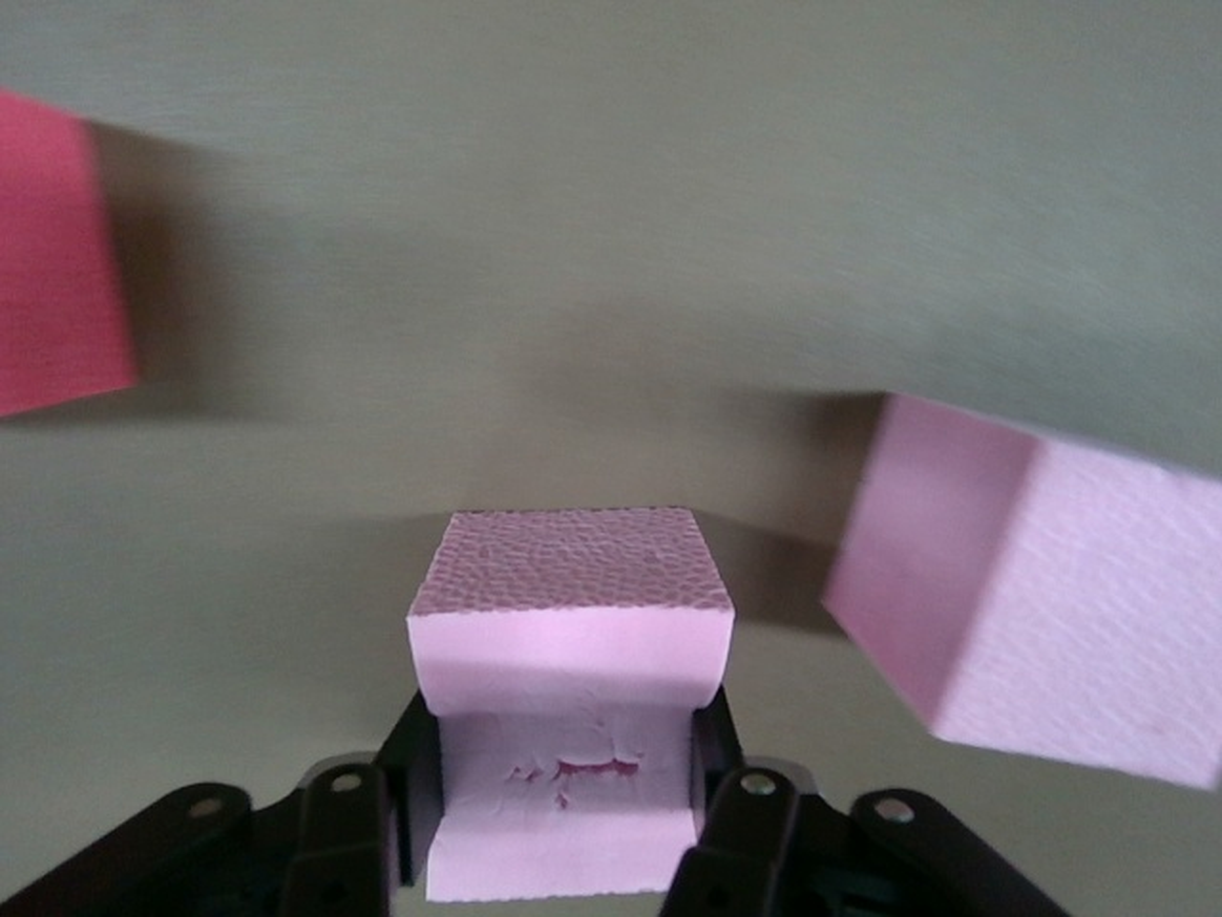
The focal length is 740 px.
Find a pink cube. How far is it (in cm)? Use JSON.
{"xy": [569, 629], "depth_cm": 13.7}
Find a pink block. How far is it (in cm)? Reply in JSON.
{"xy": [1028, 577], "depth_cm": 13.4}
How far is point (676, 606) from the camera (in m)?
0.14
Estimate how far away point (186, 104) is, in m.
0.16
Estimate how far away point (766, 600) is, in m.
0.20
